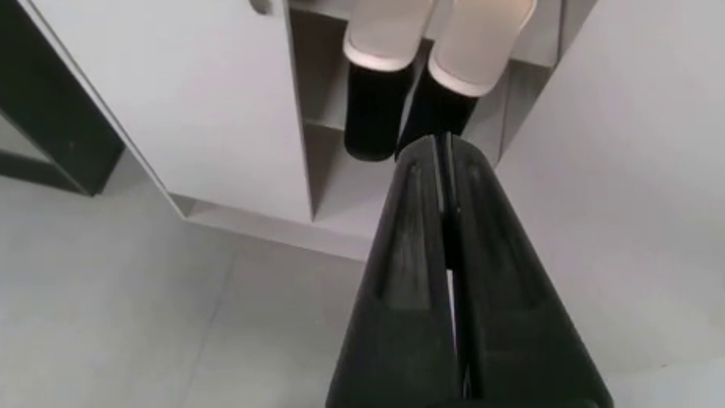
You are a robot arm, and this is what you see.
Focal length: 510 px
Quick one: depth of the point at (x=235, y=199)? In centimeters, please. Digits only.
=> 91.8
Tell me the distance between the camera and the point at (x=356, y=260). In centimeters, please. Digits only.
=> 97.4
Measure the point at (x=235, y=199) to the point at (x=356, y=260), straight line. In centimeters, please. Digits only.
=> 24.7
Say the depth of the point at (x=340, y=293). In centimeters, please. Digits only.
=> 95.7
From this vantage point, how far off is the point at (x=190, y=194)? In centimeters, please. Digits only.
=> 95.4
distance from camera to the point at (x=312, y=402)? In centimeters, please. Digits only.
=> 89.4
